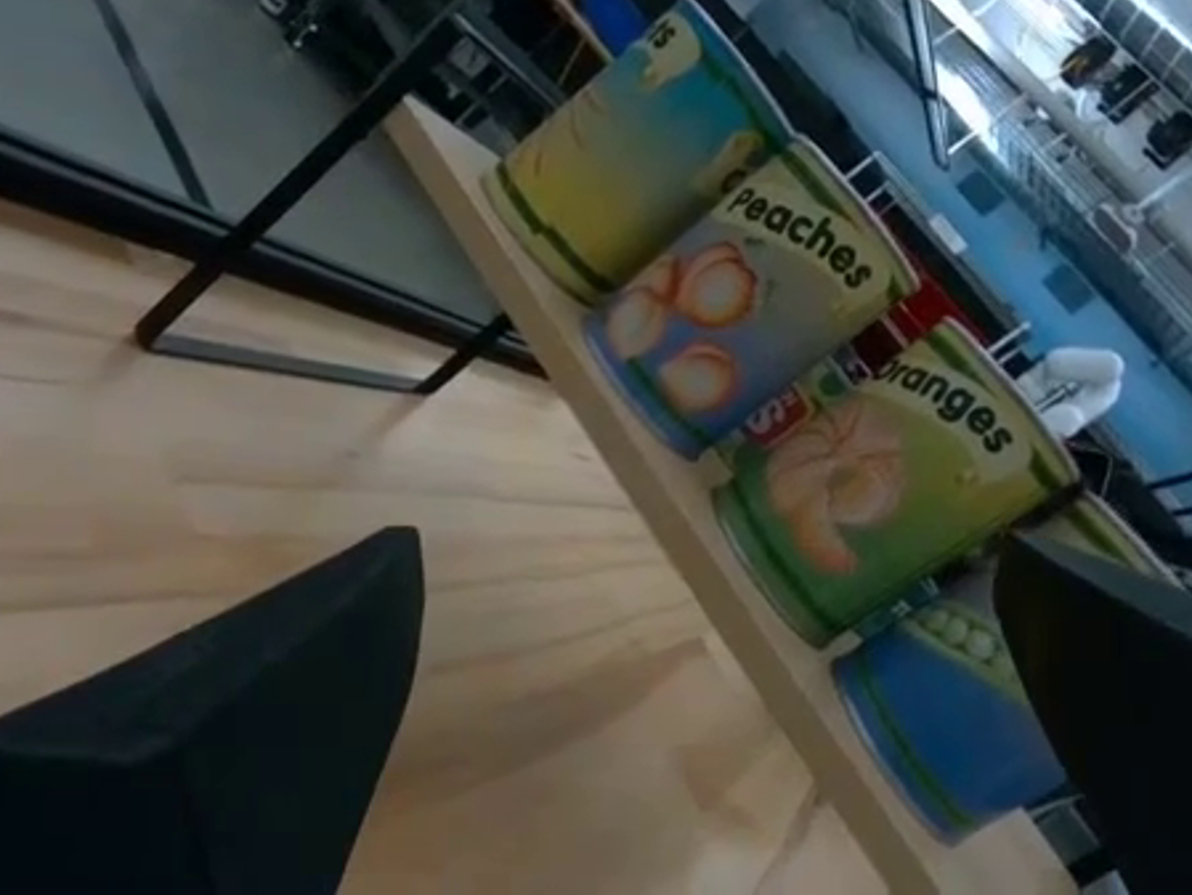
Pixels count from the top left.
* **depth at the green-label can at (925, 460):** 10.2 inches
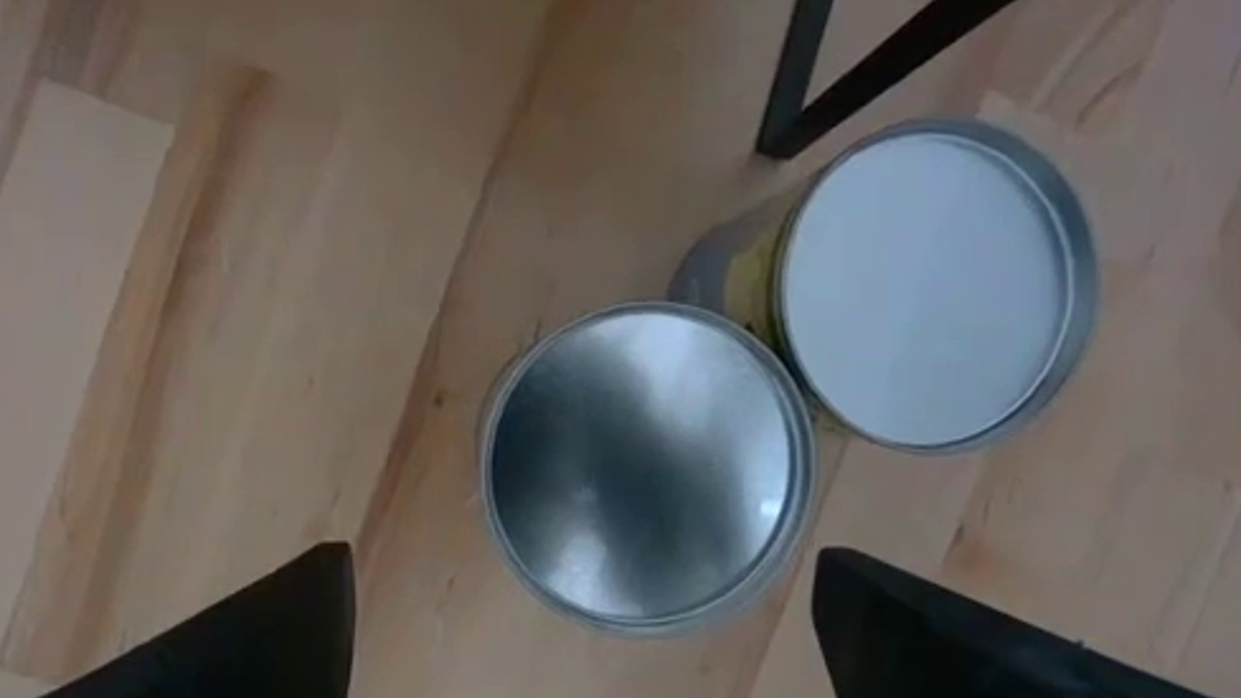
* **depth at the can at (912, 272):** 6.6 inches
